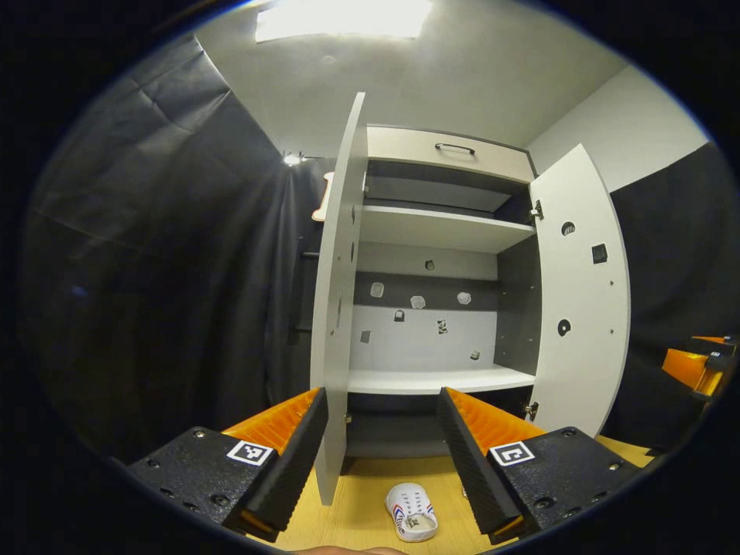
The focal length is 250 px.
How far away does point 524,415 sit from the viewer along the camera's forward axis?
1.426 feet

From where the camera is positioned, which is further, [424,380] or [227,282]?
[227,282]

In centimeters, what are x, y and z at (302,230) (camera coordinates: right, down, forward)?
(-31.1, -24.7, 108.3)

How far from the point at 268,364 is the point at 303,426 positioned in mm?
987

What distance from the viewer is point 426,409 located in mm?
660

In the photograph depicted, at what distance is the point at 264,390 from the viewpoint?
0.88 m

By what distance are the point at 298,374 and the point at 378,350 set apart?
1.327ft

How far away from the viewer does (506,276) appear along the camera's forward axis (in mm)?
732

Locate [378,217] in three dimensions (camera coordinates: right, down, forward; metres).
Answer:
(0.022, -0.177, 0.623)

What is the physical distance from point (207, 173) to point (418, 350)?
99.8 centimetres

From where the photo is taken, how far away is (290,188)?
1149 millimetres

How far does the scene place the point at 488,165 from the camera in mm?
573

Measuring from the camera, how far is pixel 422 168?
60.9 cm

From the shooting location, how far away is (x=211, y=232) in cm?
69.7

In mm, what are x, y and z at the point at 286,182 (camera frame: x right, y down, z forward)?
(-444, -565, 1152)

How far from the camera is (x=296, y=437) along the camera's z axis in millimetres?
87

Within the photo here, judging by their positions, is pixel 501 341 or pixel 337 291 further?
pixel 501 341

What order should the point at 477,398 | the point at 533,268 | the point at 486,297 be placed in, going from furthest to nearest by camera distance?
the point at 486,297
the point at 477,398
the point at 533,268

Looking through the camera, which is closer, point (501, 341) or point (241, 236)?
point (501, 341)

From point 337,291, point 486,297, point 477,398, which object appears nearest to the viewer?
point 337,291

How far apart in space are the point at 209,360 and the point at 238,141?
943 mm

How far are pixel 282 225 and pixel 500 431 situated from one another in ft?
3.87

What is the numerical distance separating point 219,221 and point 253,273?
11.34 inches
